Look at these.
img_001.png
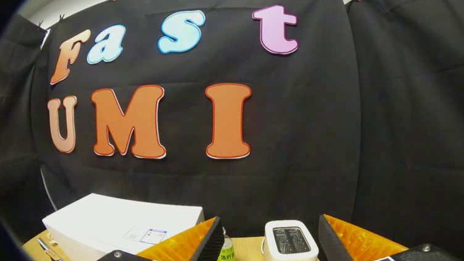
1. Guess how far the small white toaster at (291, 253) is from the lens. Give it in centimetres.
34.8
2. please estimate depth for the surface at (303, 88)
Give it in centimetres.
70.2
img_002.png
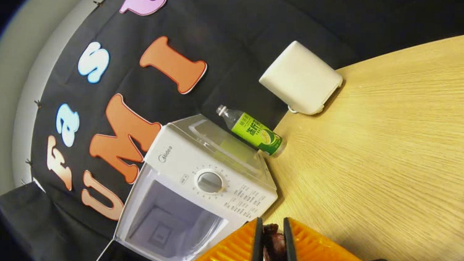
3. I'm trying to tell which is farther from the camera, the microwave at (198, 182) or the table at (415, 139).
microwave
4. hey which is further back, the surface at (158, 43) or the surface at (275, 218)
surface at (158, 43)
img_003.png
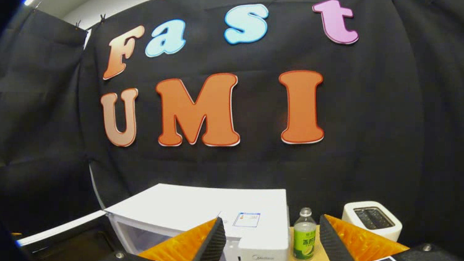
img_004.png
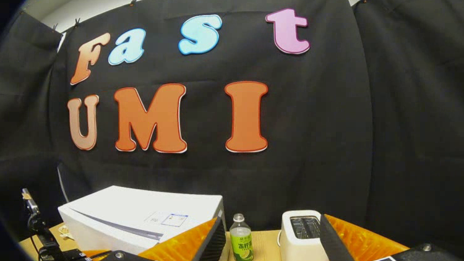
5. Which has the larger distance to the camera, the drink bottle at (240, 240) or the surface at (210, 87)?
surface at (210, 87)
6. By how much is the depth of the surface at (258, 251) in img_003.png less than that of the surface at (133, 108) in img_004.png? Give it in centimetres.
53.3
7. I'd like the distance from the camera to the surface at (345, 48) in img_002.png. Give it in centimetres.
67.4
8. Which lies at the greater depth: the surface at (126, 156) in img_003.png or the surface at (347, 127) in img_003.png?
surface at (126, 156) in img_003.png
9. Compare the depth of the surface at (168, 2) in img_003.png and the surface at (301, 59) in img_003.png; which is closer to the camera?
surface at (301, 59) in img_003.png
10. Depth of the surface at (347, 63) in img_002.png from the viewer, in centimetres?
68.2
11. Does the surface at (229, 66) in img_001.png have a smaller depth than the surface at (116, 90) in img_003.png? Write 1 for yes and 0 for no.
1
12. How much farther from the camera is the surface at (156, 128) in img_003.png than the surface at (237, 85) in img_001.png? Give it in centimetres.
10.6
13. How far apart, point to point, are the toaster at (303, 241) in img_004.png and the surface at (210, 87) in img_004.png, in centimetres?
65.7
